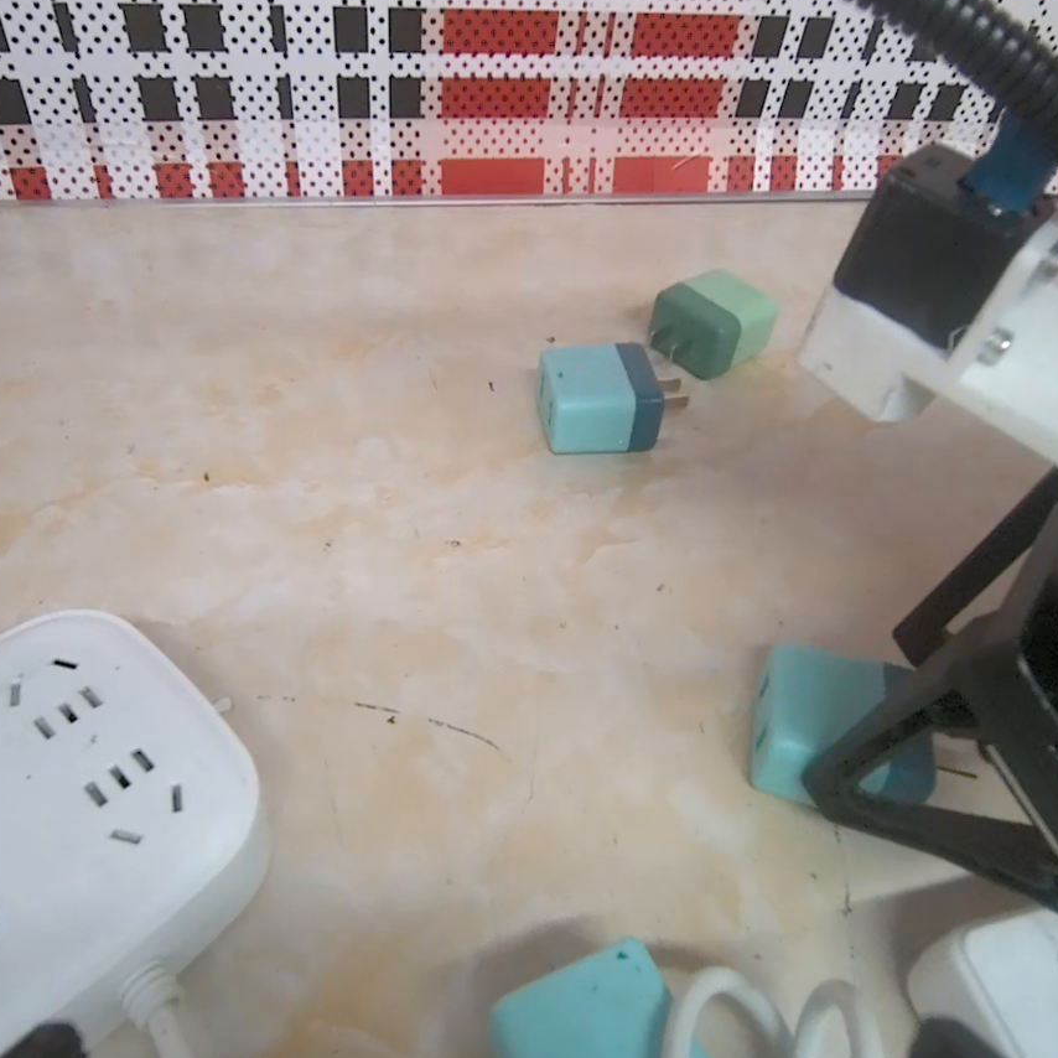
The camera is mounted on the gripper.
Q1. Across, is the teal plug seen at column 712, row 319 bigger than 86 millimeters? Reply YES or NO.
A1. NO

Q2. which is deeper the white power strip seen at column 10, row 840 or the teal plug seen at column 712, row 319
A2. Looks like the teal plug.

